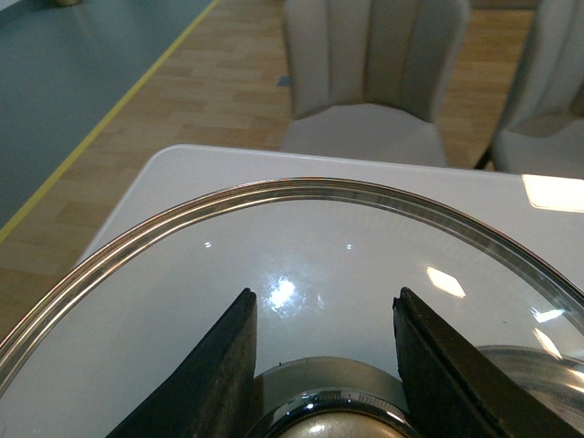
**I want to know how far pixel 537,101 is from the camera.
a) 102.3 cm
b) 55.3 cm
c) 189.0 cm**
a) 102.3 cm

**what depth is pixel 265,399 at
a) 5.0 cm
b) 14.5 cm
c) 8.5 cm
d) 2.9 cm**
c) 8.5 cm

**If you stretched a string from pixel 489,325 straight to pixel 205,213, how long would it be?
a) 13.7 cm
b) 6.6 cm
c) 28.2 cm**
a) 13.7 cm

**How far off is pixel 401,142 from whoever took this picture?
a) 104.4 cm
b) 216.6 cm
c) 150.4 cm
d) 72.5 cm**
a) 104.4 cm

**Pixel 205,213 — depth?
a) 17.4 cm
b) 38.6 cm
c) 25.9 cm**
a) 17.4 cm

**Which has the larger depth value, pixel 235,390 or pixel 229,201?
a) pixel 229,201
b) pixel 235,390**
a) pixel 229,201

**What's the range from the camera to pixel 489,325?
a) 7.3 cm
b) 15.6 cm**
b) 15.6 cm

**Length of the straight line joining pixel 235,390 and pixel 229,201?
a) 18.8 cm
b) 11.1 cm
c) 6.6 cm**
b) 11.1 cm

